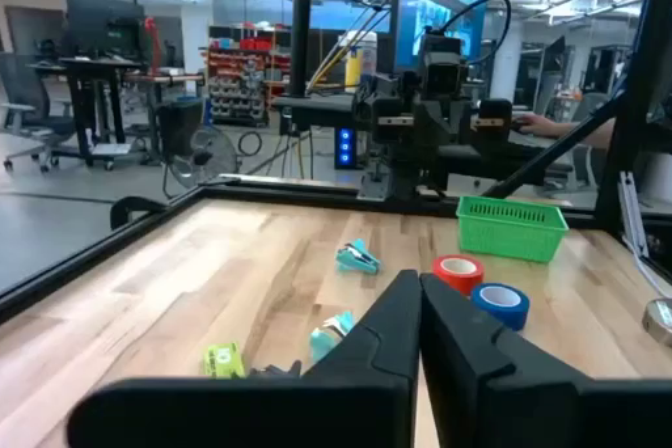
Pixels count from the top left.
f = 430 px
<question>Listing them right to left as the camera sees them, which should I name first, the small yellow-green printed block at (223, 358) or the blue roll at (497, 298)?</question>
<answer>the blue roll</answer>
<question>Assuming x increases rightward, does the blue roll at (497, 298) have a larger x-coordinate than the image's centre pixel?</question>
<answer>yes</answer>
<question>Seen from the wrist camera, should the robot steer its gripper left or right to retreat from the small yellow-green printed block at (223, 358)?</question>
<answer>right</answer>
<question>If this photo were flipped upside down, would the small yellow-green printed block at (223, 358) appear above the red tape roll at (459, 269)?</question>
<answer>yes</answer>
